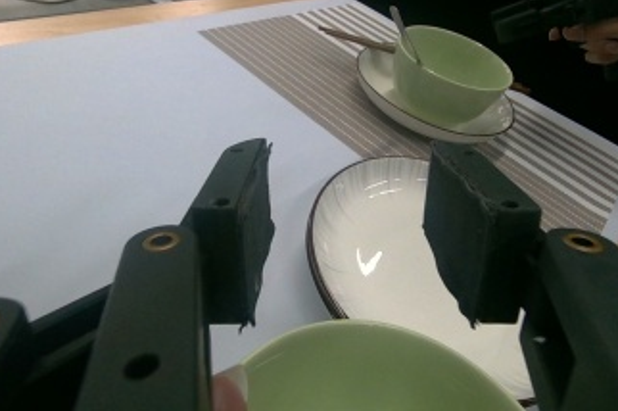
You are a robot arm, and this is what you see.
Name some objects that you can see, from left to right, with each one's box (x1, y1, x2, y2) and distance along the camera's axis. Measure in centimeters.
1. white plate: [307, 157, 534, 399]; 28.1 cm
2. white plate: [357, 48, 514, 144]; 47.2 cm

